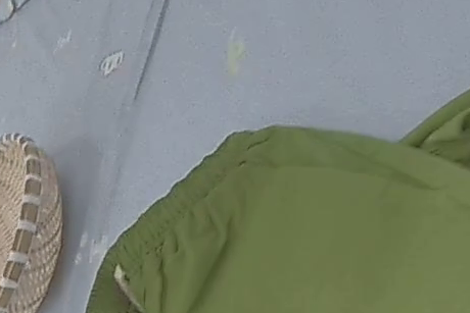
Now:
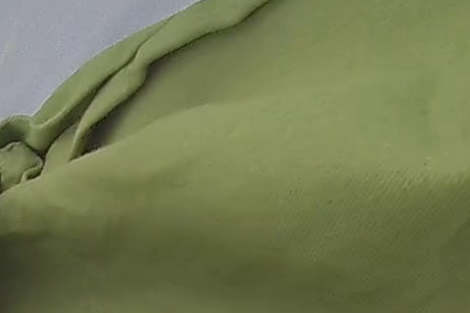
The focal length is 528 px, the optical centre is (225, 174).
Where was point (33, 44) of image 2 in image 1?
[290, 57]
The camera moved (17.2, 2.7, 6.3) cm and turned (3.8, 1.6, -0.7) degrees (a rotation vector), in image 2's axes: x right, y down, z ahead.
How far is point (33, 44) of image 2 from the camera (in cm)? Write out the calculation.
Same point in image 1: (290, 57)
Lens distortion: too large to triangulate
Depth by eye: about 34.6 cm
